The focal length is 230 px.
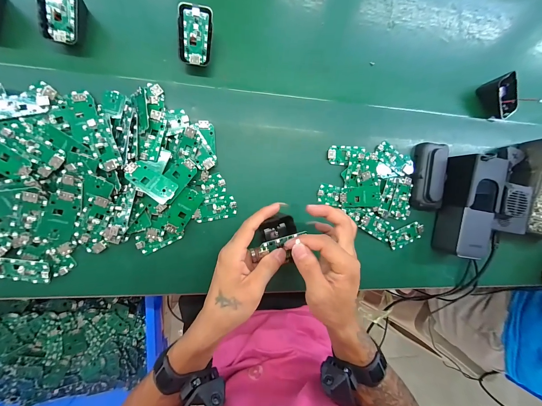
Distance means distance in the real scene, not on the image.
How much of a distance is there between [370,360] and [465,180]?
0.297 meters

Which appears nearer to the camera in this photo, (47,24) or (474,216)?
(47,24)

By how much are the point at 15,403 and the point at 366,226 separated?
0.914 meters

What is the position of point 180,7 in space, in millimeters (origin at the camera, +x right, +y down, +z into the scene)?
(-117, -252, 301)

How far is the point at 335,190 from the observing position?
0.365 metres

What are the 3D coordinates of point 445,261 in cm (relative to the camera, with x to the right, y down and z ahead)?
(30.1, 10.1, 40.3)

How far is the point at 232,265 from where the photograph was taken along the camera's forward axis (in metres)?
0.251

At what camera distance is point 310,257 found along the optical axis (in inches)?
10.00

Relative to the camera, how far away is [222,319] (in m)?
0.241

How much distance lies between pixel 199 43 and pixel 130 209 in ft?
0.794

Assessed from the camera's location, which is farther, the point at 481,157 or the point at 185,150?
the point at 481,157

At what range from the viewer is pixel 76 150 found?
0.949 feet

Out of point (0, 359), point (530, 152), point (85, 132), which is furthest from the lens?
point (0, 359)

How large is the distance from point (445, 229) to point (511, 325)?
36.6cm

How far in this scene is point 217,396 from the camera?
0.846ft

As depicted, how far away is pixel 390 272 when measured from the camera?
1.313 ft

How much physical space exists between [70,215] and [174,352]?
8.26 inches

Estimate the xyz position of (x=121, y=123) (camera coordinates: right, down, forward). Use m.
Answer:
(-0.191, -0.102, 0.299)

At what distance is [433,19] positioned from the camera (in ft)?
1.352

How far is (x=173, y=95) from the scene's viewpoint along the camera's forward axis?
0.323 metres

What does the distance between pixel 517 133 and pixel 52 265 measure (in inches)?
30.28

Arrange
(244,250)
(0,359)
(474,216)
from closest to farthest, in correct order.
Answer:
(244,250) < (474,216) < (0,359)
